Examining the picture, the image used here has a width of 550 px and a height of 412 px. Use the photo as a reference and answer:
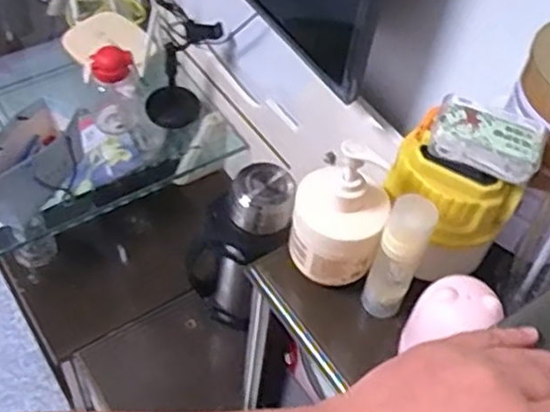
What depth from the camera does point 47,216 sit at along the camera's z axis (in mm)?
1243

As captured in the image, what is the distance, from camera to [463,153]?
0.54 meters

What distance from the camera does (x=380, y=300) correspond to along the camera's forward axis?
0.58m

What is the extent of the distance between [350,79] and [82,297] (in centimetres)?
92.7

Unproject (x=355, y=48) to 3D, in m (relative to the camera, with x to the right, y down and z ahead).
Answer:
(0.096, -0.187, 0.814)

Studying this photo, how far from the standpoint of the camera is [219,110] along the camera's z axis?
1.46 meters

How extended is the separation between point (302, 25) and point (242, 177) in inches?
20.74

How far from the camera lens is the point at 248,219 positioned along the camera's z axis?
105.6 cm

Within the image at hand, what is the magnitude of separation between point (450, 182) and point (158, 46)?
1025mm

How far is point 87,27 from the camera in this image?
154.9 cm

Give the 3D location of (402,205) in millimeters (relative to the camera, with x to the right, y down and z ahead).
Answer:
(96, 0, 519)

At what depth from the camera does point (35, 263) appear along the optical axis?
52.17 inches

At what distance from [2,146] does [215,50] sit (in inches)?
17.09

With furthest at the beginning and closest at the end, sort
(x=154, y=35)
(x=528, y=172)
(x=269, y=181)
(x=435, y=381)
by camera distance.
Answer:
(x=154, y=35), (x=269, y=181), (x=528, y=172), (x=435, y=381)

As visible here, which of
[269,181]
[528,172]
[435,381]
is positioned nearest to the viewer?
[435,381]

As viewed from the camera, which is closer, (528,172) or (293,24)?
(528,172)

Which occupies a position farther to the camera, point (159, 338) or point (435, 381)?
point (159, 338)

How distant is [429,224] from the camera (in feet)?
1.70

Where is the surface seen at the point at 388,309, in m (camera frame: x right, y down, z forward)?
(0.098, 0.090, 0.602)

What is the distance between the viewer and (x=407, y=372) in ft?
1.20

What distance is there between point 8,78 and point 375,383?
1565 millimetres

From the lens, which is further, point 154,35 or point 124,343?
point 154,35

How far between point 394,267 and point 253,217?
0.52m
